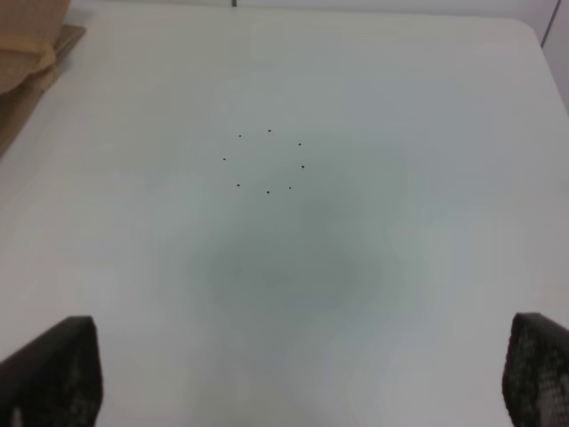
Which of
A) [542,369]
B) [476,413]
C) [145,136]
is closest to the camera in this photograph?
[542,369]

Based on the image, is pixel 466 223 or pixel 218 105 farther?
pixel 218 105

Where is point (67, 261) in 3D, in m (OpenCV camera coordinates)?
(-0.175, 0.037, 0.435)

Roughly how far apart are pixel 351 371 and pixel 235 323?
9.2cm

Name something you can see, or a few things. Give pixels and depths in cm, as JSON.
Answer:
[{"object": "bag", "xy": [23, 80], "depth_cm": 55.3}]

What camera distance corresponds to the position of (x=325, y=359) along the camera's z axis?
0.390 meters

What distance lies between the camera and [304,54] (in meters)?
0.635

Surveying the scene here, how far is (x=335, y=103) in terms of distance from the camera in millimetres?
580

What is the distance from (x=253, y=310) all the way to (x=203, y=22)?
16.02 inches

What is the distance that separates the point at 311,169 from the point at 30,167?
25.7 centimetres

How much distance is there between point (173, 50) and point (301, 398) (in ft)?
1.408

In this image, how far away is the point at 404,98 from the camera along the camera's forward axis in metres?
0.591

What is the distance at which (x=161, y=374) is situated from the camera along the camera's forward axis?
0.378 metres

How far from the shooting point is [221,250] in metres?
0.448

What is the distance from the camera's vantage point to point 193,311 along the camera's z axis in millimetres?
410

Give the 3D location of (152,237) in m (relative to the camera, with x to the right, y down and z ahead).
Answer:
(-0.112, 0.020, 0.453)

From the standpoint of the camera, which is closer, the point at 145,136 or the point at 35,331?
the point at 35,331

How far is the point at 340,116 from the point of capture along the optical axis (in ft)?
1.860
